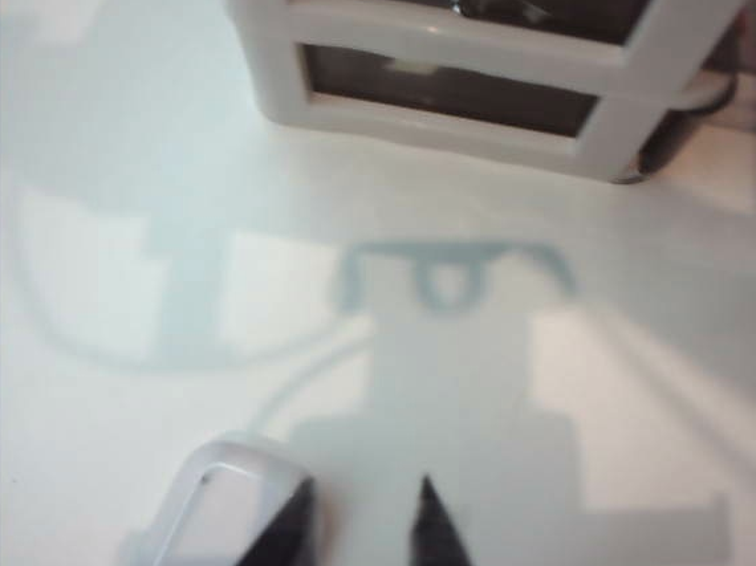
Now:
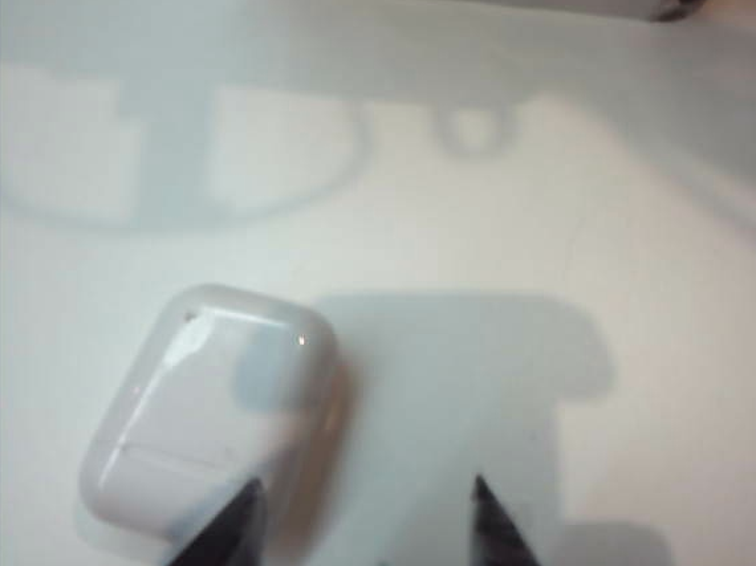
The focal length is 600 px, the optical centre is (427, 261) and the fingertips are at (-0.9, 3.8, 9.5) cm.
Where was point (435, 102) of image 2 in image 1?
[418, 253]
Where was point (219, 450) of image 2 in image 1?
out of view
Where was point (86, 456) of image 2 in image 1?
out of view
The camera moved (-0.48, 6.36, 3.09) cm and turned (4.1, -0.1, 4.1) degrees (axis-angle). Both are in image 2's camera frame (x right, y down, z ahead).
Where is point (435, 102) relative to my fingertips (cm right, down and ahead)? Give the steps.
Same point in image 1: (418, 253)
Lens distortion: small
With the camera's turn undone = (418, 253) rotated by (-4.1, 0.1, -4.1) degrees = (420, 297)
Parallax in y = 297 - 102 = 195 px
Pixels from centre = 297 - 261 = 36 px
Depth = (focal length * move down - pixels from centre * move ahead) / parallax = (600 * 6.36 - 36 * 3.09) / 195 = (3816 - 111.24) / 195 = 3704.76 / 195 = 19.0 cm
Right of the camera = (x - centre x) * depth / focal length = (435 - 427) * 19.0 / 600 = 0.3 cm
Down from the camera = (y - centre y) * depth / focal length = (102 - 261) * 19.0 / 600 = -5.0 cm
Offset = (right, down, depth) - fingertips = (0.3, -5.0, 19.0) - (-0.9, 3.8, 9.5) = (1.2, -8.8, 9.5) cm
Between the fingers? no
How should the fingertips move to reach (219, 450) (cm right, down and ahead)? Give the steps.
Same point in image 1: out of view, so can't triangulate
Depth by eye ≈ 12.0 cm
Right of the camera = (x - centre x) * depth / focal length = (219 - 427) * 12.0 / 600 = -4.2 cm
Down from the camera = (y - centre y) * depth / focal length = (450 - 261) * 12.0 / 600 = 3.8 cm
Offset = (right, down, depth) - fingertips = (-4.2, 3.8, 12.0) - (-0.9, 3.8, 9.5) = (-3.3, 0.0, 2.5) cm
Between the fingers? no
